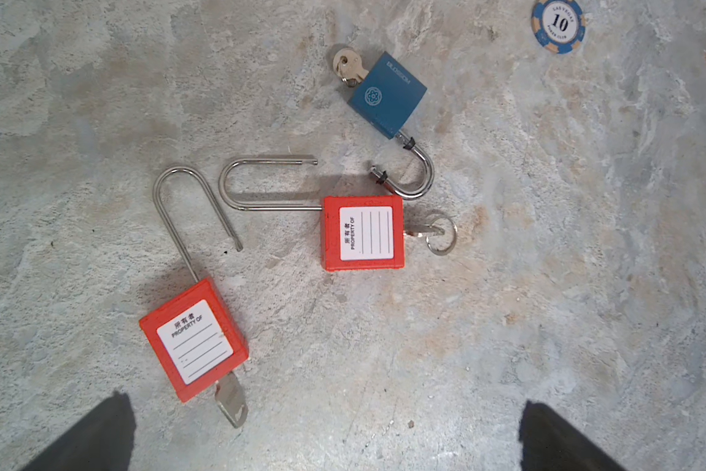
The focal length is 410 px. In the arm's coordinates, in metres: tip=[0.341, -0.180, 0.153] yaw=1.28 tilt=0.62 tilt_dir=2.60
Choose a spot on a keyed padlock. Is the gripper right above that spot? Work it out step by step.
Keyed padlock: pixel (364, 228)
Spot straight below the gripper: (275, 310)
Error right in the image ≈ 0.047 m
Error up in the image ≈ 0.043 m
Image right, in the arm's axes = (cos(yaw), sin(yaw)) = (cos(1.28), sin(1.28)) = (0.287, 0.958)
Image up, in the arm's axes = (-sin(yaw), cos(yaw)) = (-0.958, 0.287)
Move = error right × image right + error up × image up = 0.047 × (0.287, 0.958) + 0.043 × (-0.958, 0.287) = (-0.028, 0.057) m
Target = tip + move = (0.341, -0.180) + (-0.028, 0.057) = (0.313, -0.123) m
Distance to move = √((-0.028)² + 0.057²) = 0.064 m
Lined up (within 0.02 m)? 0.064 ≥ 0.02, so no
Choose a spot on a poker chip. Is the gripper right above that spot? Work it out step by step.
Poker chip: pixel (556, 16)
Spot straight below the gripper: (275, 310)
Error right in the image ≈ 0.188 m
Error up in the image ≈ 0.180 m
Image right, in the arm's axes = (cos(yaw), sin(yaw)) = (cos(1.28), sin(1.28)) = (0.287, 0.958)
Image up, in the arm's axes = (-sin(yaw), cos(yaw)) = (-0.958, 0.287)
Move = error right × image right + error up × image up = 0.188 × (0.287, 0.958) + 0.180 × (-0.958, 0.287) = (-0.118, 0.232) m
Target = tip + move = (0.341, -0.180) + (-0.118, 0.232) = (0.223, 0.052) m
Distance to move = √((-0.118)² + 0.232²) = 0.260 m
Lined up (within 0.02 m)? 0.260 ≥ 0.02, so no
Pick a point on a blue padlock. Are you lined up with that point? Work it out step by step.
Blue padlock: pixel (388, 93)
Spot straight below the gripper: (275, 310)
Error right in the image ≈ 0.064 m
Error up in the image ≈ 0.117 m
Image right, in the arm's axes = (cos(yaw), sin(yaw)) = (cos(1.28), sin(1.28)) = (0.287, 0.958)
Image up, in the arm's axes = (-sin(yaw), cos(yaw)) = (-0.958, 0.287)
Move = error right × image right + error up × image up = 0.064 × (0.287, 0.958) + 0.117 × (-0.958, 0.287) = (-0.094, 0.095) m
Target = tip + move = (0.341, -0.180) + (-0.094, 0.095) = (0.247, -0.085) m
Distance to move = √((-0.094)² + 0.095²) = 0.134 m
Lined up (within 0.02 m)? 0.134 ≥ 0.02, so no
